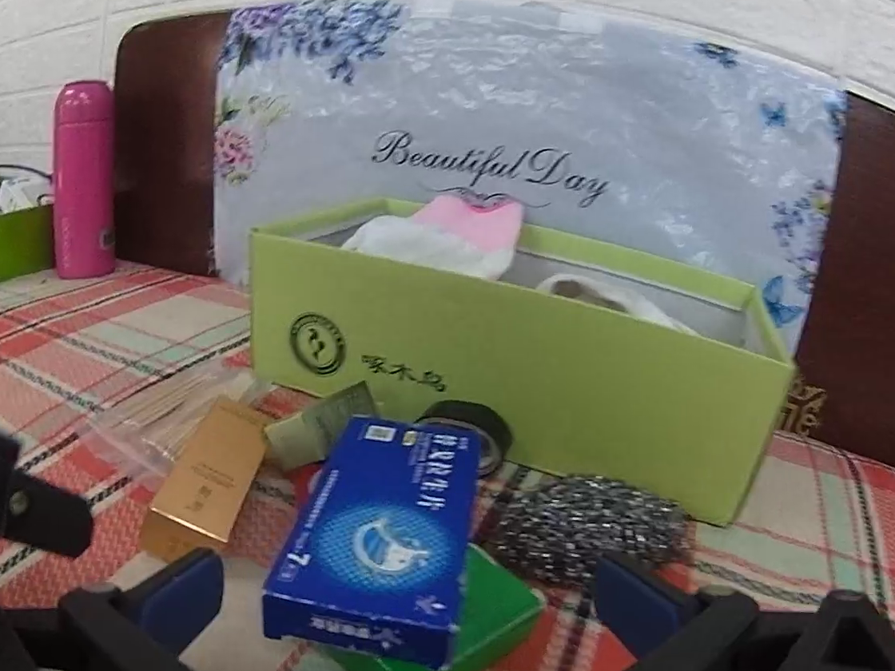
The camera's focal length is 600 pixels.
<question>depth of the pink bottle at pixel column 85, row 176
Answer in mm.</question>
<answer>481</answer>
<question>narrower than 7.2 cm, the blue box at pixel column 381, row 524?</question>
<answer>yes</answer>
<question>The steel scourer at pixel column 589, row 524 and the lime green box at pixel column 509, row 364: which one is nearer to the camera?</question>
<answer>steel scourer</answer>
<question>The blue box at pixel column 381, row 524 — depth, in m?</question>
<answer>0.189</answer>
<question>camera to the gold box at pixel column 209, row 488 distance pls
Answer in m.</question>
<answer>0.218</answer>
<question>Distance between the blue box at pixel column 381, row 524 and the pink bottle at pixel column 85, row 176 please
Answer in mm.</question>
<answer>492</answer>
